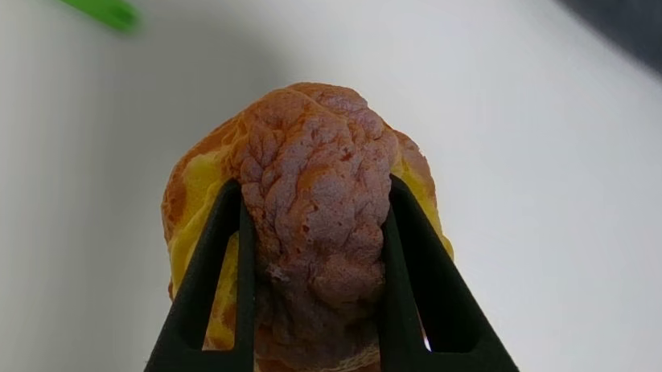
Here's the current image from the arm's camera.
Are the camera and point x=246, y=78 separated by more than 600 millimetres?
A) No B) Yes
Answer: A
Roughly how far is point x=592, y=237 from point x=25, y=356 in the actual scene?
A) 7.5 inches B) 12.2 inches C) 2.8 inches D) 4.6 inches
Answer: B
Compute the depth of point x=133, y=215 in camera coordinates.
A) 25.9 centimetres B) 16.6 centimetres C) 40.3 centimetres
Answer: A
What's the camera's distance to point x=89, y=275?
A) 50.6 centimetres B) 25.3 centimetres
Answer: B
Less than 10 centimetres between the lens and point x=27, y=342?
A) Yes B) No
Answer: B
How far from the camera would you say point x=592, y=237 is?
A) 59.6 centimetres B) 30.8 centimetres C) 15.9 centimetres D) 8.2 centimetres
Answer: B
